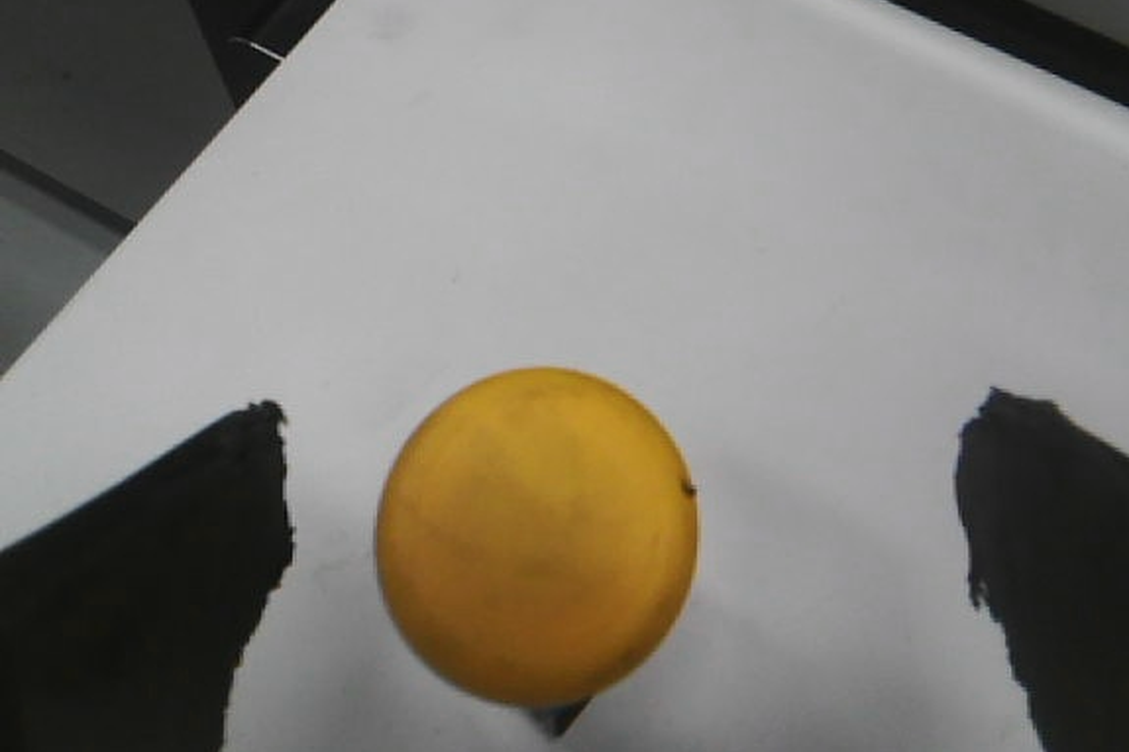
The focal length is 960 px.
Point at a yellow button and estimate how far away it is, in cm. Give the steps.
Pixel: (538, 521)
Edges: (419, 655), (655, 419)
Size in the image = √((655 − 419)² + (655 − 419)²) = 334 px
Actual size ≈ 3.8 cm
Distance = focal length × actual size / size in the image = 960 × 3.8 / 334 = 10.9 cm
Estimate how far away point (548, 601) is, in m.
0.11
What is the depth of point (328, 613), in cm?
17.5
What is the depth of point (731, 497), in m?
0.19
